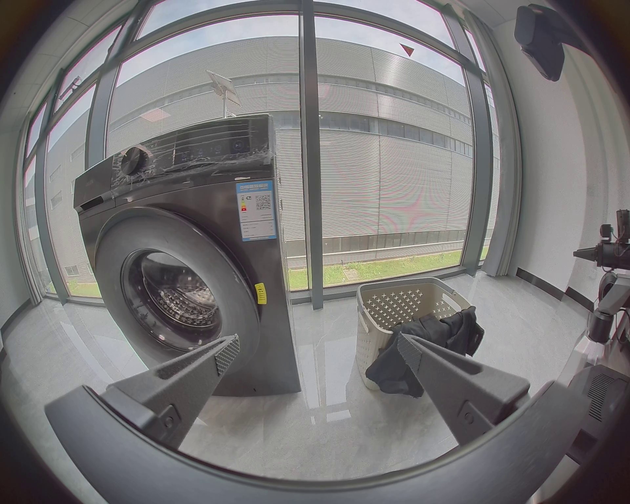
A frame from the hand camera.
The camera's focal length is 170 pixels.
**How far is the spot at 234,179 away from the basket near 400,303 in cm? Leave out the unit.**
71.9

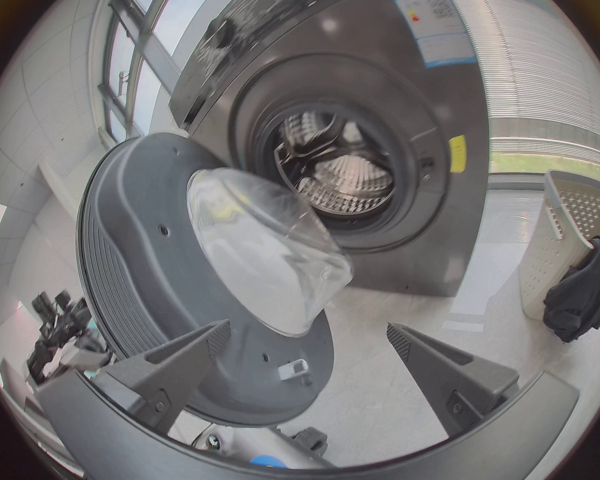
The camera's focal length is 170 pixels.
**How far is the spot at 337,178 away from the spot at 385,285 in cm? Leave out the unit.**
42.0

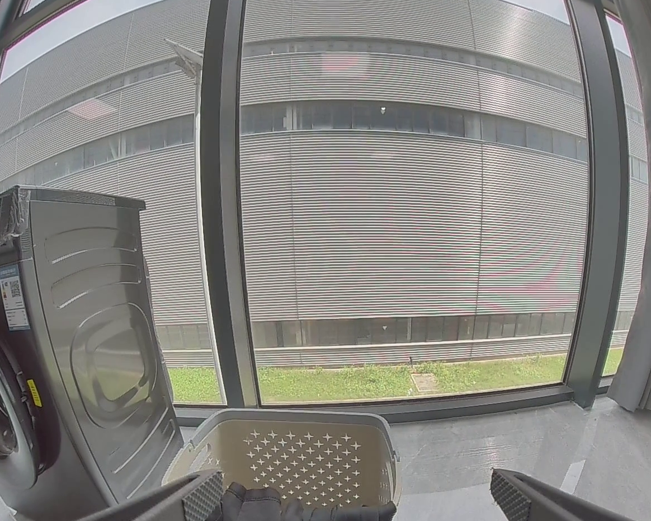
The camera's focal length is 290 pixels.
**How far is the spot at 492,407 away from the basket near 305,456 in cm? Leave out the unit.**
87.4

